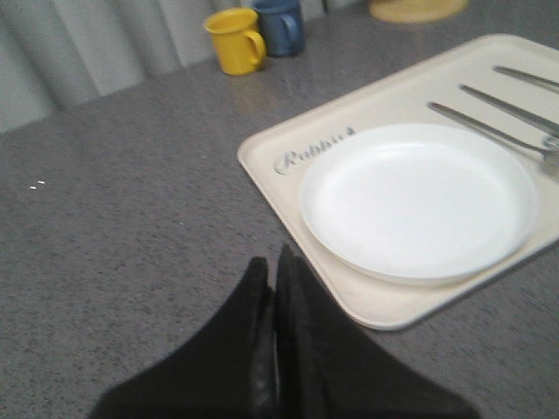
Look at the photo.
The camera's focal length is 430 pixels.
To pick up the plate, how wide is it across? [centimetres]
18.0 cm
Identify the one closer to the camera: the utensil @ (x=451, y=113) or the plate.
the plate
